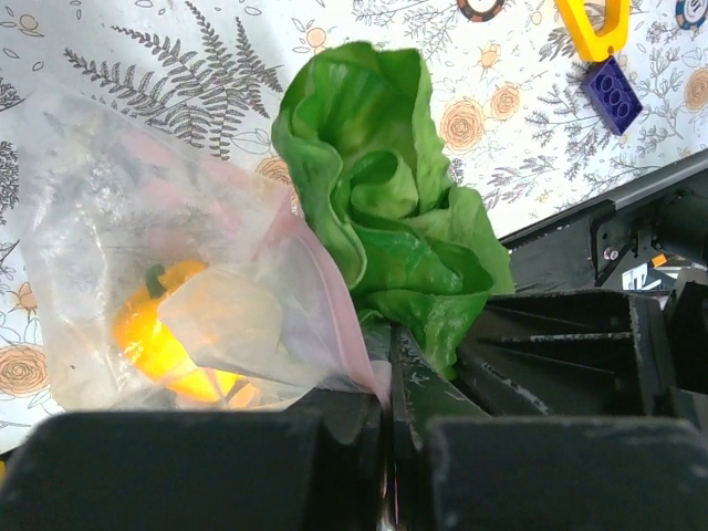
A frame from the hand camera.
In terms of depth, which comes first from the camera: the point at (84, 144) or the point at (27, 405)? point at (84, 144)
does the point at (551, 261) sit closer to the lens than the point at (102, 121) does no
Estimate the camera's range to the point at (4, 193). Report lengths in cm. 29.6
